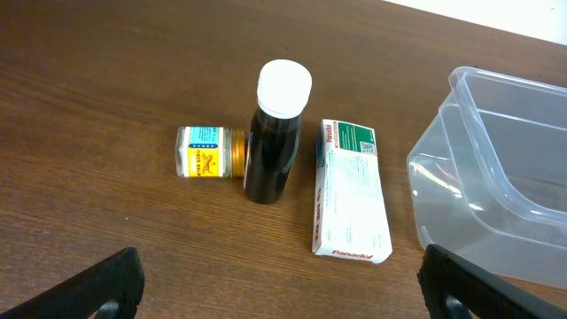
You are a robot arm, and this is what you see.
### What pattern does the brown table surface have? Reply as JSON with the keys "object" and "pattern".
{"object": "table surface", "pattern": "wood grain"}

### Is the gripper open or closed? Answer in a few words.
It is open

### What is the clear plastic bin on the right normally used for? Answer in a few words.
Holding or storing things

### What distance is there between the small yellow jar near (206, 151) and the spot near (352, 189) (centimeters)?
Between the small yellow jar near (206, 151) and the spot near (352, 189), the distance is 11.4 centimetres.

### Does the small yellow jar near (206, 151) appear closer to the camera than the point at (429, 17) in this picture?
Yes.

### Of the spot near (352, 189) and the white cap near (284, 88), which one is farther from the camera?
Depth comparison of the white cap near (284, 88) and the spot near (352, 189): the farther is the spot near (352, 189).

